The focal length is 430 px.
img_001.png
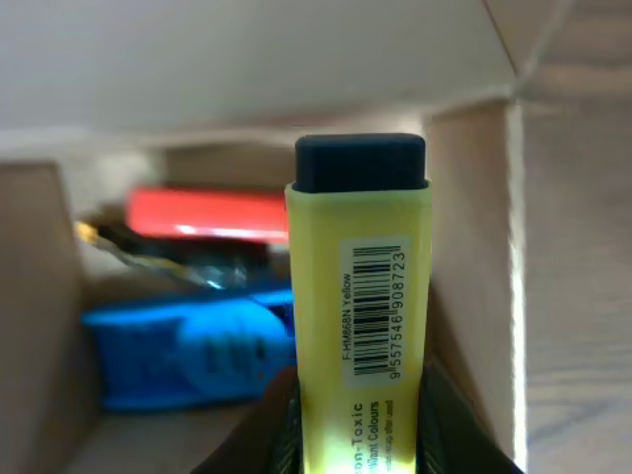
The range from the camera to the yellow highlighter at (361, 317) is 7 cm.
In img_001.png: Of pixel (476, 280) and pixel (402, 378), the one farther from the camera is pixel (476, 280).
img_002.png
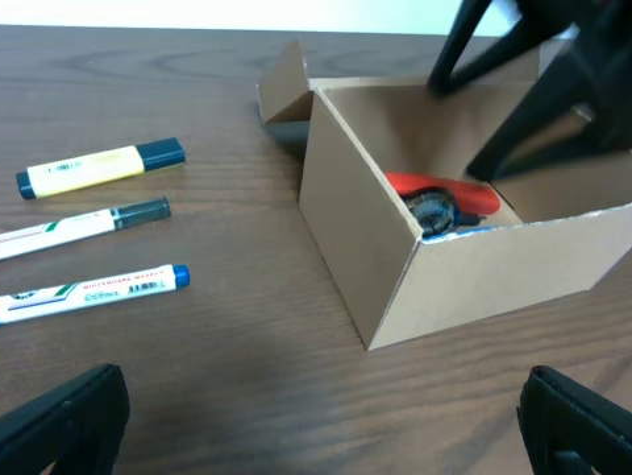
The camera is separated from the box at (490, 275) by 23 cm.
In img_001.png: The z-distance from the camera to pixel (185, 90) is 12 cm.
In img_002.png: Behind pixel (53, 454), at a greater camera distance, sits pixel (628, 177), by 20 cm.
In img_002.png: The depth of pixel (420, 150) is 34 cm.
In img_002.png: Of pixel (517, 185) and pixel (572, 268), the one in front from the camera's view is pixel (572, 268).
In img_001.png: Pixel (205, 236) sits 19 cm from the camera.
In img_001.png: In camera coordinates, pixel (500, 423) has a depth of 15 cm.
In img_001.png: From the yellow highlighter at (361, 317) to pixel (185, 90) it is 9 cm.
